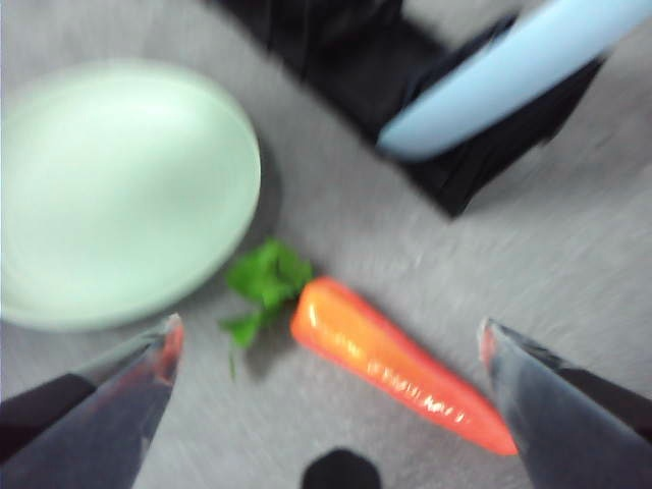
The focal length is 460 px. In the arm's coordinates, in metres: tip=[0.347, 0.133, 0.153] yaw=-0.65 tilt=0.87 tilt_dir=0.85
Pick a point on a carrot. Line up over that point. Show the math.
Carrot: at (333, 321)
Going straight down, the gripper lands at: (309, 409)
Error right in the image ~ 0.010 m
Error up in the image ~ 0.039 m
Image right, in the arm's axes = (cos(yaw), sin(yaw)) = (cos(-0.65), sin(-0.65)) = (0.796, -0.605)
Image up, in the arm's axes = (-sin(yaw), cos(yaw)) = (0.605, 0.796)
Move = error right * image right + error up * image up = 0.010 * (0.796, -0.605) + 0.039 * (0.605, 0.796) = (0.032, 0.025) m
Goal = tip + move = (0.347, 0.133) + (0.032, 0.025) = (0.379, 0.158) m
Length of the move = sqrt(0.032**2 + 0.025**2) = 0.041 m
Lined up before the move (within 0.02 m)? 0.041 >= 0.02, so no
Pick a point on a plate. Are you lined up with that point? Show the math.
Plate: at (132, 158)
Going straight down, the gripper lands at: (309, 409)
Error right in the image ~ -0.133 m
Error up in the image ~ 0.169 m
Image right, in the arm's axes = (cos(yaw), sin(yaw)) = (cos(-0.65), sin(-0.65)) = (0.796, -0.605)
Image up, in the arm's axes = (-sin(yaw), cos(yaw)) = (0.605, 0.796)
Move = error right * image right + error up * image up = -0.133 * (0.796, -0.605) + 0.169 * (0.605, 0.796) = (-0.004, 0.215) m
Goal = tip + move = (0.347, 0.133) + (-0.004, 0.215) = (0.343, 0.348) m
Length of the move = sqrt((-0.004)**2 + 0.215**2) = 0.215 m
Lined up (within 0.02 m)? 0.215 >= 0.02, so no
